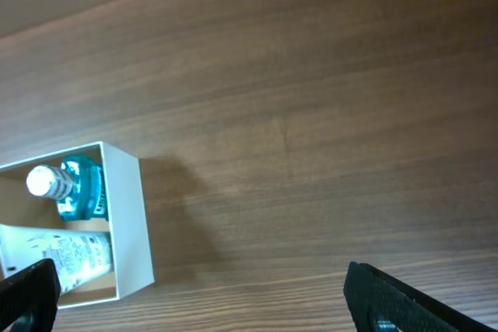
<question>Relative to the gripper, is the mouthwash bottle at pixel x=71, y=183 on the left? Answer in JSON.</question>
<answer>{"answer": true}</answer>
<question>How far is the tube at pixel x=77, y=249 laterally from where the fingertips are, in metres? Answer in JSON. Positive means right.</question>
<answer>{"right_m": -0.138}</answer>
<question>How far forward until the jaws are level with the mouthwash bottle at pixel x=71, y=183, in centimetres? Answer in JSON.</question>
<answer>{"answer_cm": 20.3}</answer>
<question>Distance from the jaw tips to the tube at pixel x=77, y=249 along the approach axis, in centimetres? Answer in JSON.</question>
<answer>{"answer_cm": 17.3}</answer>
